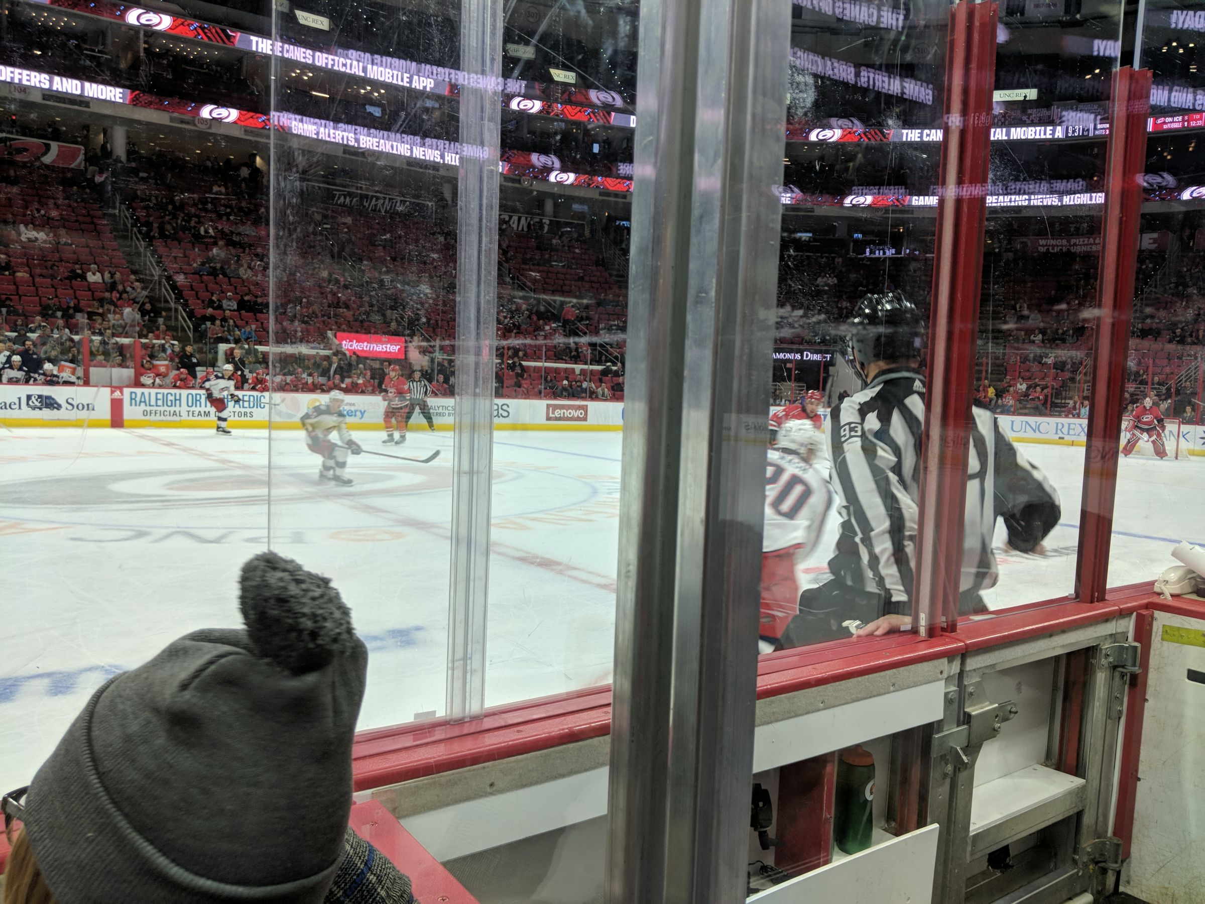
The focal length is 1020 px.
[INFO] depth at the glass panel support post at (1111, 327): 112.1 in
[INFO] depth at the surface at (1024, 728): 104.6 in
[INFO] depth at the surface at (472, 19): 69.4 in
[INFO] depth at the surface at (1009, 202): 99.0 in
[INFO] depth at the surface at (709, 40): 51.4 in
